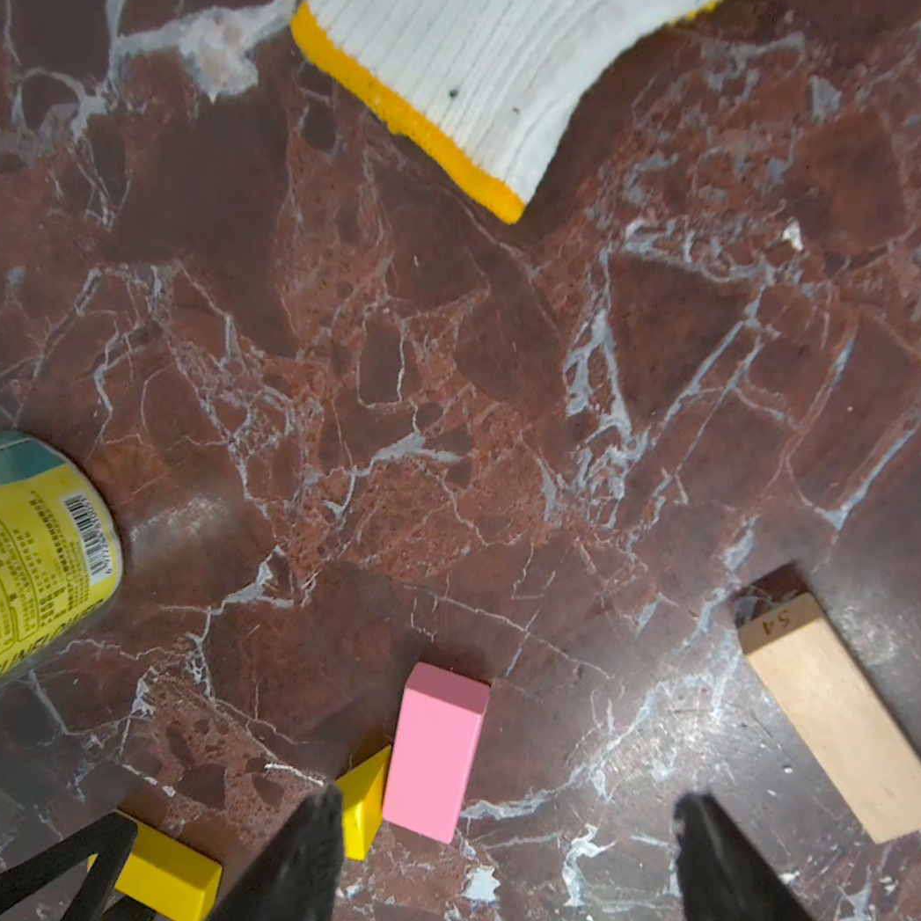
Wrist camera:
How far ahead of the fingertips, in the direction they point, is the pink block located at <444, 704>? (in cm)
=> 8.9 cm.
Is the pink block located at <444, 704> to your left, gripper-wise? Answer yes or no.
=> Yes.
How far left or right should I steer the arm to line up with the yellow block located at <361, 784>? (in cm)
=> Left by 5.5 cm.
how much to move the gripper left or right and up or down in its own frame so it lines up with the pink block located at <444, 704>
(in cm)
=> Left by 2.3 cm / down by 6.9 cm.
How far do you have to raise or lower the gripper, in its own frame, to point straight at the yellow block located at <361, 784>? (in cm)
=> Down by 10.7 cm.
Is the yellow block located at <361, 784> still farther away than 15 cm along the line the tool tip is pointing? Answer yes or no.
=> No.
